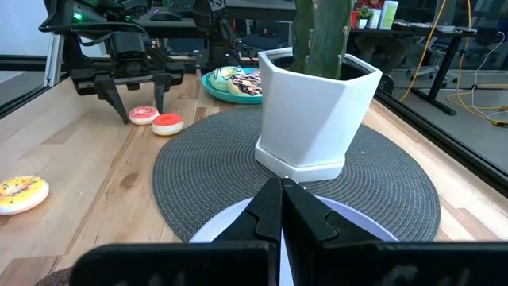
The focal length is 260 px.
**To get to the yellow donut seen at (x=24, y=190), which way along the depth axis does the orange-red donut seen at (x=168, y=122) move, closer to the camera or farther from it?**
closer

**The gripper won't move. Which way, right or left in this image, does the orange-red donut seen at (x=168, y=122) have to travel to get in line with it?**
right

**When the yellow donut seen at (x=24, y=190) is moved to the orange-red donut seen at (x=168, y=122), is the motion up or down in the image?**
up

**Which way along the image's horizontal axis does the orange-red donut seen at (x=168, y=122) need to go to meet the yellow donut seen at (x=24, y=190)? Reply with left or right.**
left

